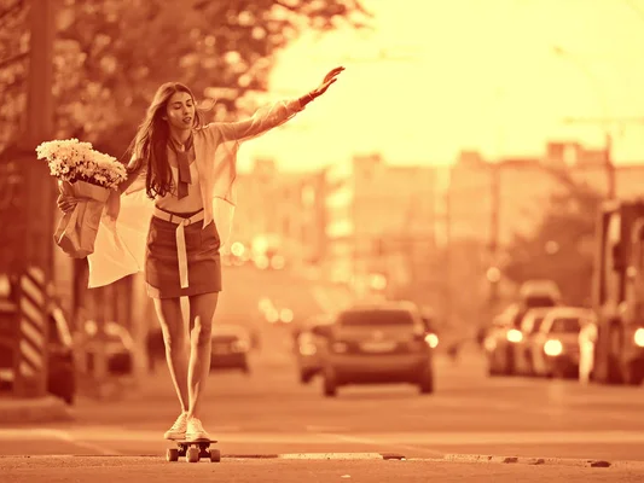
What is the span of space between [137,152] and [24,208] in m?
16.4

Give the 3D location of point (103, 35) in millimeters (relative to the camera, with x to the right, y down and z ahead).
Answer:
(-2980, -2808, 31937)

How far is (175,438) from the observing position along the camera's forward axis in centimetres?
1244

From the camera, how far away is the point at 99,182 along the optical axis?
12.6 metres

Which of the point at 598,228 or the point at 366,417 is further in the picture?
the point at 598,228

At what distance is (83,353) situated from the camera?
45.5m

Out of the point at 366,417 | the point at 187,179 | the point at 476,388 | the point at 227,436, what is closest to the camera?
the point at 187,179

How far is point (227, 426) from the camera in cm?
2236

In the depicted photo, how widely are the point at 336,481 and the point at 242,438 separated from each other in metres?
7.65

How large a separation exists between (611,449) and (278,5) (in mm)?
16957

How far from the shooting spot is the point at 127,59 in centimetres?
3164

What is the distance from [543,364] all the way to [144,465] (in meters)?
41.1

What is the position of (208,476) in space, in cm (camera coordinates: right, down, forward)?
(-55, 115, 1142)

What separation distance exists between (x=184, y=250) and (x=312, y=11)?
19846mm

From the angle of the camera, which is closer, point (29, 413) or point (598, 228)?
point (29, 413)

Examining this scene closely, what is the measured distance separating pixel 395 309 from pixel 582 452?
78.6ft

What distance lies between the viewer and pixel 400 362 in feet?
125

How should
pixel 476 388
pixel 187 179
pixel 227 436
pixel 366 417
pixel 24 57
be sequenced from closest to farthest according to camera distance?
1. pixel 187 179
2. pixel 227 436
3. pixel 366 417
4. pixel 24 57
5. pixel 476 388

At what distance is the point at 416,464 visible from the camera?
12578 mm

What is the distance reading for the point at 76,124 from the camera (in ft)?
110

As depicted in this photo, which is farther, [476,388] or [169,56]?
[476,388]

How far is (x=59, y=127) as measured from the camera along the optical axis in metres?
33.5

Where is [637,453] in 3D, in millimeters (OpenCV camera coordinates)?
(2098, 1411, 15594)
